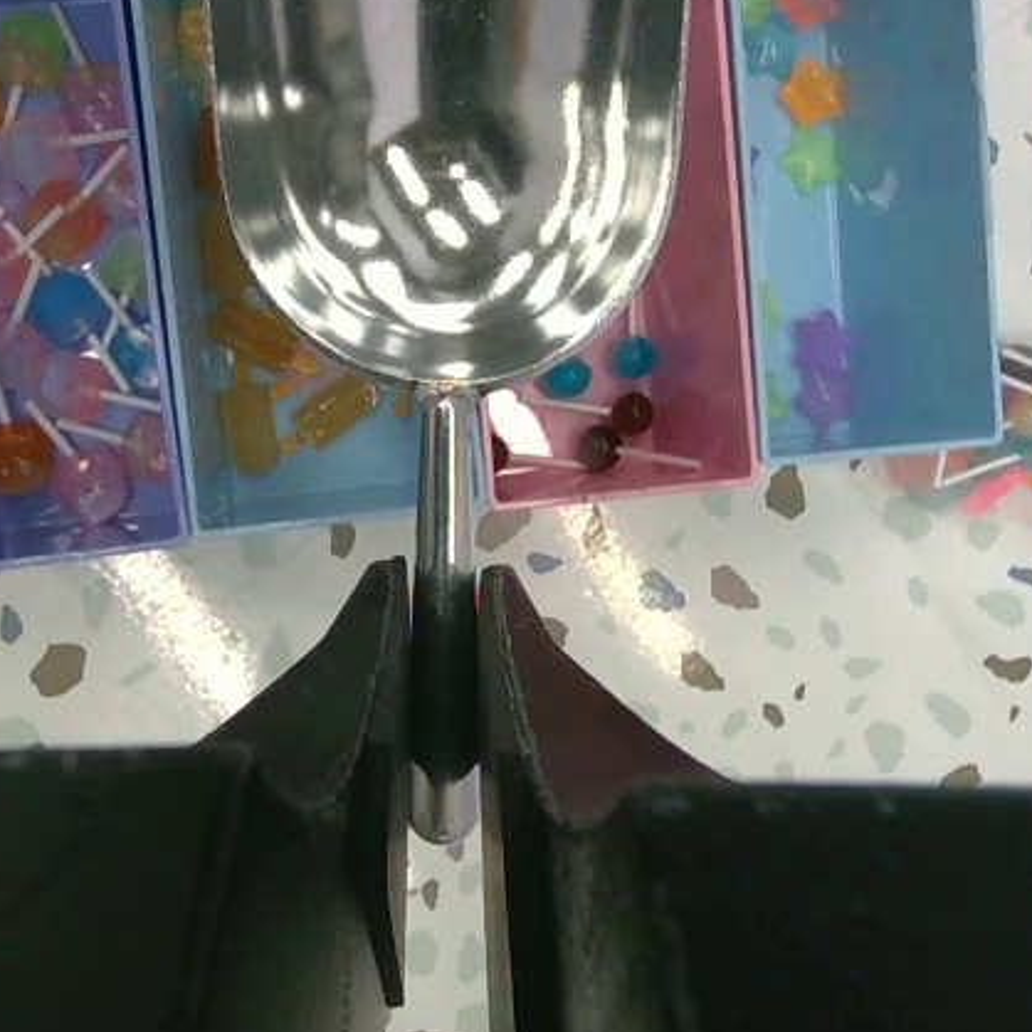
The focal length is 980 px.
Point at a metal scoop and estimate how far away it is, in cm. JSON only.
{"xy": [453, 38], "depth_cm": 11.9}
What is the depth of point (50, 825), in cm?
3.3
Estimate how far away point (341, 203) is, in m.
0.124
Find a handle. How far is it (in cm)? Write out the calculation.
Pixel: (443, 677)
Edge pixels: (444, 388), (444, 843)
Size in pixels = 843 − 388 = 455 px
Real size ≈ 6.1 cm
Distance = focal length × real size ÷ size in pixels = 980 × 6.1 ÷ 455 = 13.1 cm
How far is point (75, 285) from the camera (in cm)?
28.8
